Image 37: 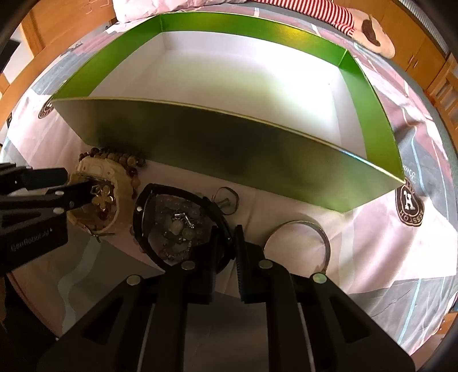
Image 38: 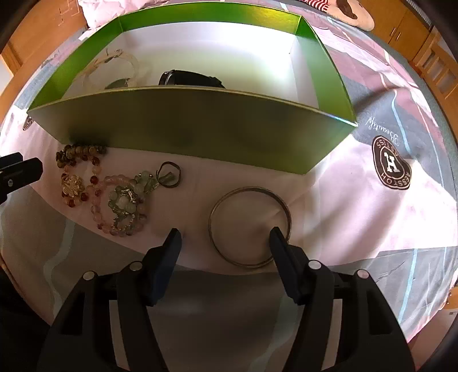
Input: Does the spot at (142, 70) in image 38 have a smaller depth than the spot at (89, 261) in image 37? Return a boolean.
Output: false
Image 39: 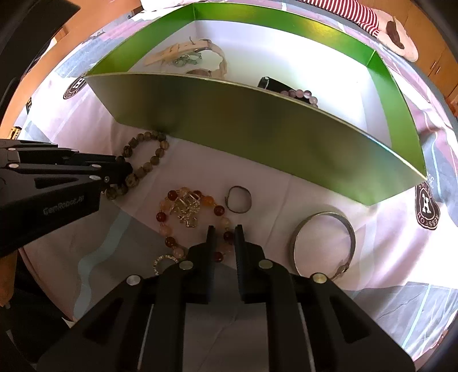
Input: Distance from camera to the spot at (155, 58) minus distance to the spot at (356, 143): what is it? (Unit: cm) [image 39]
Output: 4.4
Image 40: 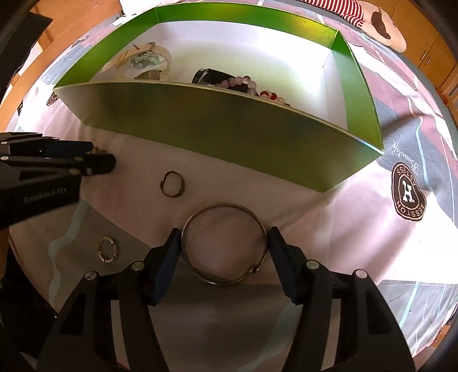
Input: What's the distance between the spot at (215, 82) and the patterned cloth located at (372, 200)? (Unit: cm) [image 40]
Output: 19.0
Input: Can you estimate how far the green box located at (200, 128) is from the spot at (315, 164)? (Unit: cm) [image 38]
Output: 8.3
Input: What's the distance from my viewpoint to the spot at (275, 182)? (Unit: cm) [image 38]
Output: 13.3
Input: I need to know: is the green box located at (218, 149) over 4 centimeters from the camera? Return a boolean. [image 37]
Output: true
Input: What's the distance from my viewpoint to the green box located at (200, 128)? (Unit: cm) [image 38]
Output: 9.9
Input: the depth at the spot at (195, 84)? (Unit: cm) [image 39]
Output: 7.9
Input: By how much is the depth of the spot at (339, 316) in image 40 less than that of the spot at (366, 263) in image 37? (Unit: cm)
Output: 2.0
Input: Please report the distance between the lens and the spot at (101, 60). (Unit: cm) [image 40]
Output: 13.1
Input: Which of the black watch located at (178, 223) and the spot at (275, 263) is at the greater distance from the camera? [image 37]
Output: black watch located at (178, 223)
